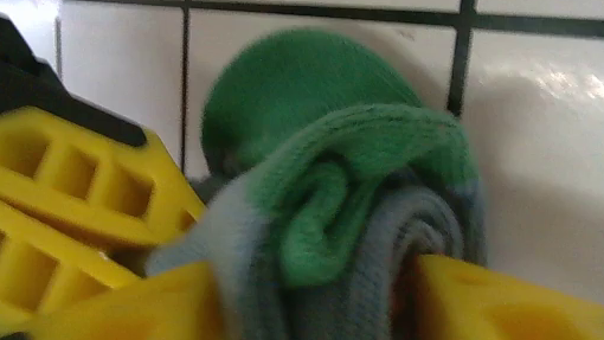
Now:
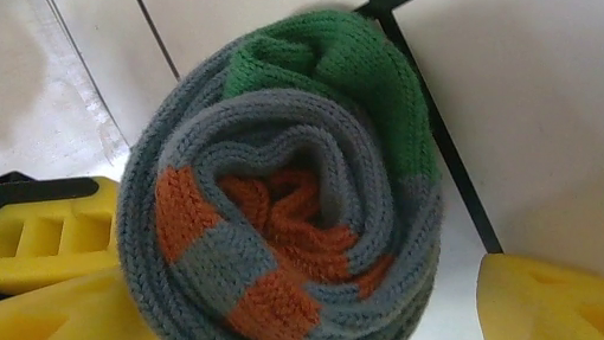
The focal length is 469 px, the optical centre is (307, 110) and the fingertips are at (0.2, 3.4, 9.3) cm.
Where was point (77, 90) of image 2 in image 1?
out of view
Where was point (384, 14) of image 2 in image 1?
[463, 27]
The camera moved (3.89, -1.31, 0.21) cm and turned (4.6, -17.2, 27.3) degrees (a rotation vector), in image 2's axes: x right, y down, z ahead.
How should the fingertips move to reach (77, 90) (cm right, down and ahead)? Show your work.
Same point in image 1: out of view, so can't triangulate
Depth: about 24.6 cm
Right of the camera = (x - centre x) * depth / focal length = (77 - 307) * 24.6 / 469 = -12.1 cm
Down from the camera = (y - centre y) * depth / focal length = (90 - 110) * 24.6 / 469 = -1.0 cm
Offset = (right, down, depth) - fingertips = (-12.1, -1.0, 24.6) - (0.2, 3.4, 9.3) = (-12.3, -4.4, 15.3) cm
If I closed now, would that point be between the fingertips? no
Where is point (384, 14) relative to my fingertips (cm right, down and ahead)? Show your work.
Same point in image 1: (463, 27)
Lens distortion: small
Corrected for the turn = (463, 27) rotated by (-4.6, 17.2, -27.3) degrees = (574, -50)
Shift in x = 574 - 384 = 190 px
Pixels from centre = 574 - 307 = 267 px
Depth = (focal length * move right - pixels from centre * move ahead) / shift = (469 * 3.89 - 267 * 0.21) / 190 = (1824.41 - 56.07) / 190 = 1768.34 / 190 = 9.3 cm
Right of the camera = (x - centre x) * depth / focal length = (384 - 307) * 9.3 / 469 = 1.5 cm
Down from the camera = (y - centre y) * depth / focal length = (14 - 110) * 9.3 / 469 = -1.9 cm
Offset = (right, down, depth) - fingertips = (1.5, -1.9, 9.3) - (0.2, 3.4, 9.3) = (1.3, -5.3, 0.0) cm
If I closed now, would that point be between the fingertips? no
